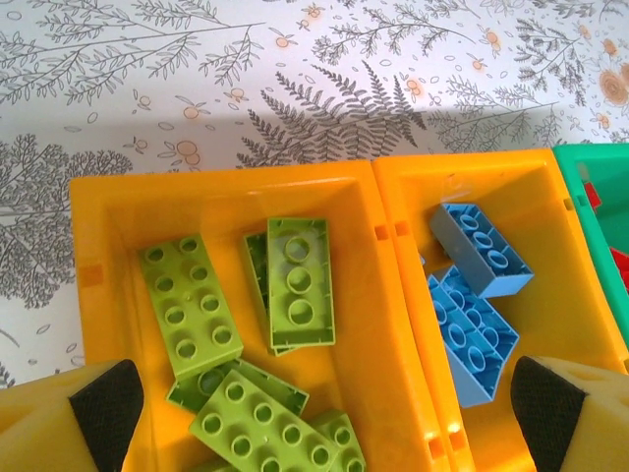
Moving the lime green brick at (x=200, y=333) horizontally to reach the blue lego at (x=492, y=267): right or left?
right

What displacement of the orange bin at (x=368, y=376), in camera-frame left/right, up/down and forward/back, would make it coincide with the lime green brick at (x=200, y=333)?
left: 77 mm, up: 21 mm and back: 6 mm

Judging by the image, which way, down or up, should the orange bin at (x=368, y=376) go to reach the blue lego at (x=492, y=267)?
up

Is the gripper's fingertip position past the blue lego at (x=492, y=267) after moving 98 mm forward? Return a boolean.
false

